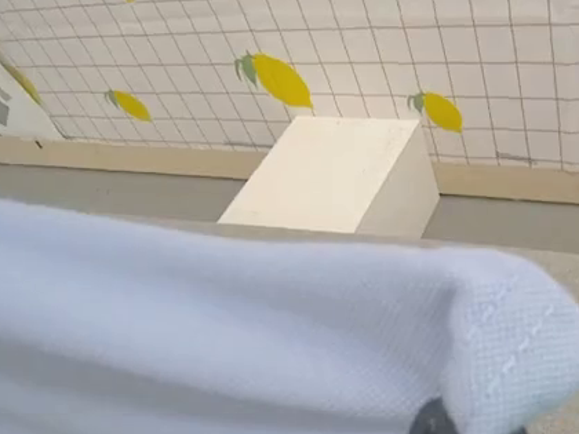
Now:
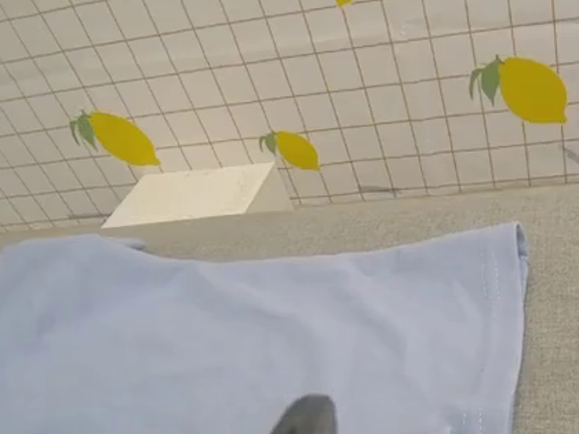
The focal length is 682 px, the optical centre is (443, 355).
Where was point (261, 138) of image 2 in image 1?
[410, 97]
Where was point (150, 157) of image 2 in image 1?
[305, 101]
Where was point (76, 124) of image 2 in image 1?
[240, 63]
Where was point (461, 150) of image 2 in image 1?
out of view
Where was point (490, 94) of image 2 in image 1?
out of view
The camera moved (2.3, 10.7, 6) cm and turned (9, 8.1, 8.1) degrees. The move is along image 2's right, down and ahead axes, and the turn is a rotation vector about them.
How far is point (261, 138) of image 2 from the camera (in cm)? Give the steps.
Match in image 1: (410, 97)
Lens distortion: small
Corrected for the turn = (410, 97) rotated by (-9, -8.1, -8.1) degrees = (288, 223)
Shift in y = 223 − 138 = 85 px
Pixels from centre = 223 − 355 = -132 px
Depth = (focal length × move down − pixels from centre × move ahead) ÷ shift = (682 × 10.7 − (-132) × 6) ÷ 85 = (7297.4 − (-792)) ÷ 85 = 8089.4 ÷ 85 = 95.2 cm
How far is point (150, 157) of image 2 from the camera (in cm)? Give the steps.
Match in image 1: (305, 101)
Lens distortion: small
Corrected for the turn = (305, 101) rotated by (-9, -8.1, -8.1) degrees = (182, 237)
Shift in y = 237 − 157 = 80 px
Pixels from centre = 237 − 355 = -118 px
Depth = (focal length × move down − pixels from centre × move ahead) ÷ shift = (682 × 10.7 − (-118) × 6) ÷ 80 = (7297.4 − (-708)) ÷ 80 = 8005.4 ÷ 80 = 100.1 cm
